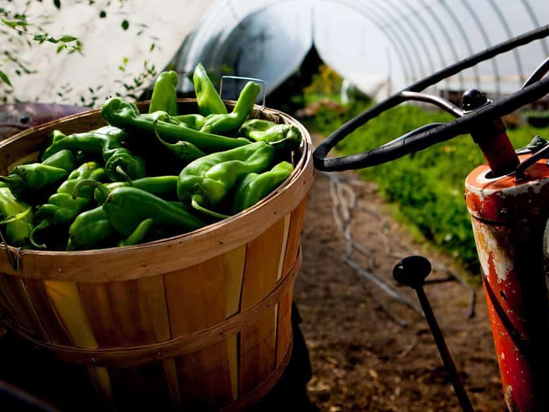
Input: So how far is the basket rim at pixel (149, 250) from the green pepper at pixel (165, 128)? Roughly is fine.
Output: 28 cm
Input: Say which is nearer to the lens: the basket rim at pixel (149, 250) or the green pepper at pixel (165, 128).
Output: The basket rim
Input: How far does the green pepper at pixel (165, 128) extend at its longest? Roughly is fine.
Output: 20 cm
